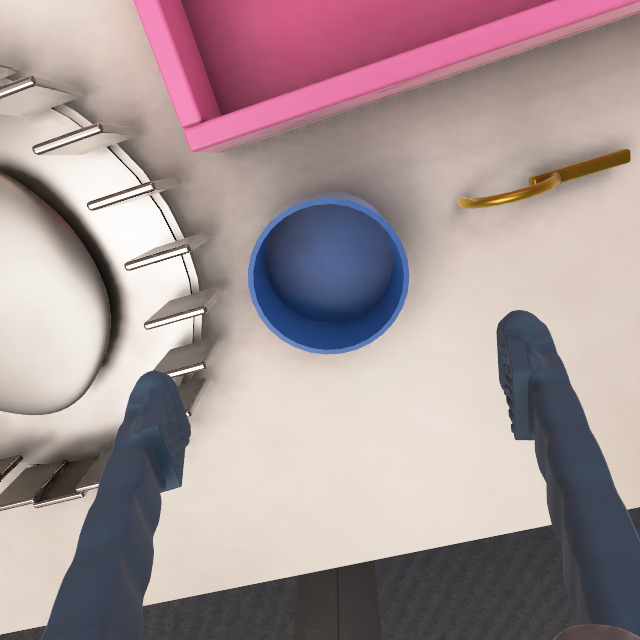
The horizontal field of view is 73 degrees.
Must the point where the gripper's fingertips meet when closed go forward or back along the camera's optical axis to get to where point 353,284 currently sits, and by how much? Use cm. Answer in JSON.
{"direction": "forward", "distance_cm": 11.5}

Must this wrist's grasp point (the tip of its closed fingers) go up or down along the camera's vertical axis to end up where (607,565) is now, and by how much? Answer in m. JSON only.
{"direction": "down", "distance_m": 0.018}

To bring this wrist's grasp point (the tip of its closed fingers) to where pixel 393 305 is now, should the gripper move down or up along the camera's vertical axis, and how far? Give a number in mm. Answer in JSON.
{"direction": "up", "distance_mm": 31}

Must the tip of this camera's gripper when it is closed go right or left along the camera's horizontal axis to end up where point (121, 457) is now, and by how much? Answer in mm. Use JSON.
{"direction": "left", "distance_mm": 65}

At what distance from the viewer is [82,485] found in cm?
29.8

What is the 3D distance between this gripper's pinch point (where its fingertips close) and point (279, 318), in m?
0.103

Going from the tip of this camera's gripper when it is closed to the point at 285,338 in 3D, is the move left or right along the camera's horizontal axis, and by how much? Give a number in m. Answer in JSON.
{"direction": "left", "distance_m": 0.026}

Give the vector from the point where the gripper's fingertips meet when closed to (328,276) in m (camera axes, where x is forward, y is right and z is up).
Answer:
(0.113, 0.000, 0.051)

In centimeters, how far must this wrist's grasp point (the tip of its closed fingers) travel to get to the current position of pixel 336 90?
12.8

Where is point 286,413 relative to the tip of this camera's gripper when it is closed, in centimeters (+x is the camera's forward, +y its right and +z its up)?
(15.5, -3.1, -4.8)

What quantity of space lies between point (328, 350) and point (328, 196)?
0.088m

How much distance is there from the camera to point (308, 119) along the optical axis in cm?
22.9

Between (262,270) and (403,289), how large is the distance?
9.0 centimetres

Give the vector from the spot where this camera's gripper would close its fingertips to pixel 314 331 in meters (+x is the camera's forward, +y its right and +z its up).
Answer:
(0.107, -0.010, 0.015)

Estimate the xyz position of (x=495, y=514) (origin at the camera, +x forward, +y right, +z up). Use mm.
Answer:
(359, 145, -160)

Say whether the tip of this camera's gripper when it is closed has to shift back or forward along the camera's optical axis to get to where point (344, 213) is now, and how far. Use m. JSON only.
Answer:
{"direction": "forward", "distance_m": 0.098}

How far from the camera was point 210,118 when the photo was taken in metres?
0.219

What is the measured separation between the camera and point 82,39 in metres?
0.246

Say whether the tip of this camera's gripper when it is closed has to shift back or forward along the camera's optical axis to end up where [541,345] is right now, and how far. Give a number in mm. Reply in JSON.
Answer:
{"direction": "back", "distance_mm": 31}

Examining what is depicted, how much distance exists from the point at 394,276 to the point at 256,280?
8.7 centimetres
